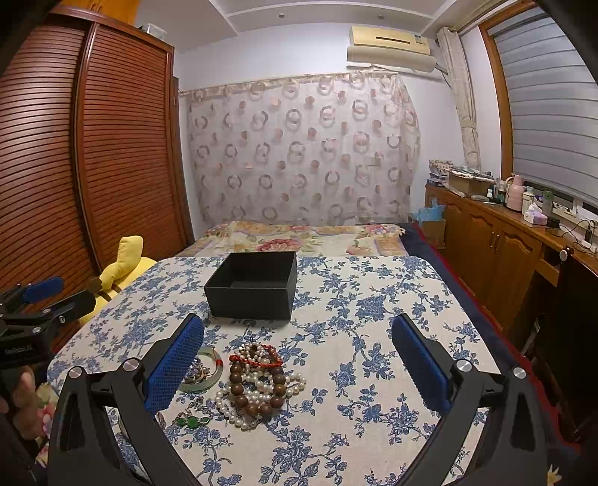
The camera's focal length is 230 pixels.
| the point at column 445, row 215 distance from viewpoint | 166.2 centimeters |
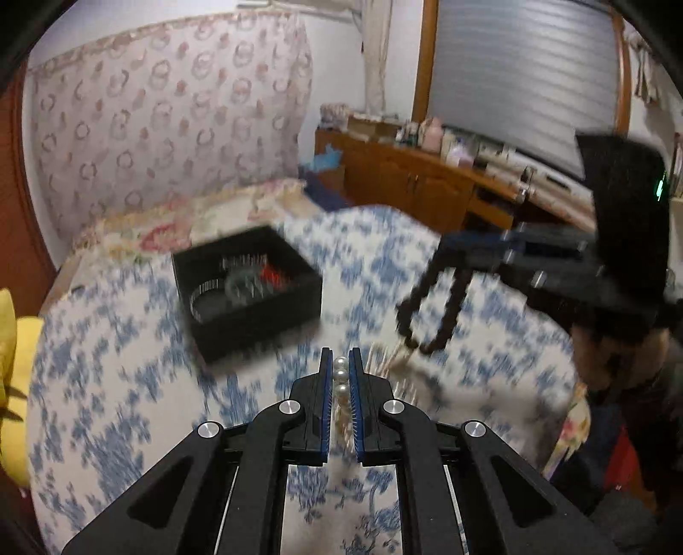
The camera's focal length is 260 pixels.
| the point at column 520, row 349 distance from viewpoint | 25.8 centimeters |
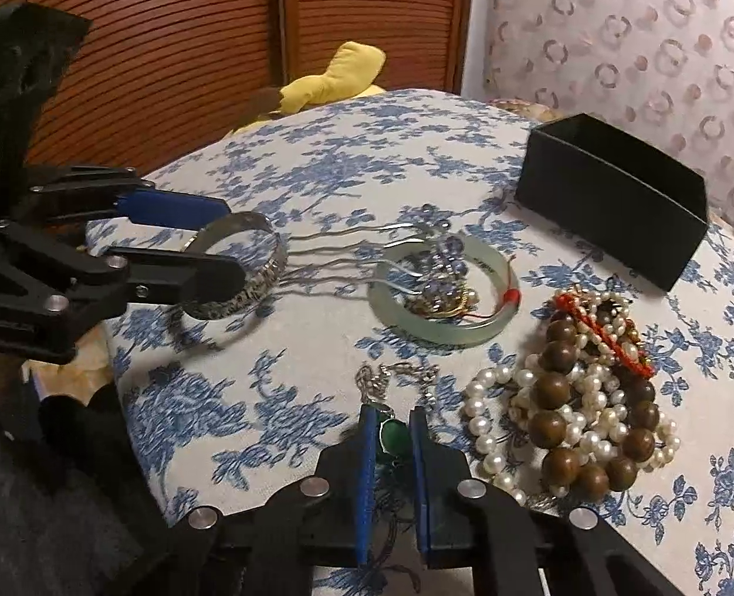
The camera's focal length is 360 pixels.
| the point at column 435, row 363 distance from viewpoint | 14.6 centimeters |
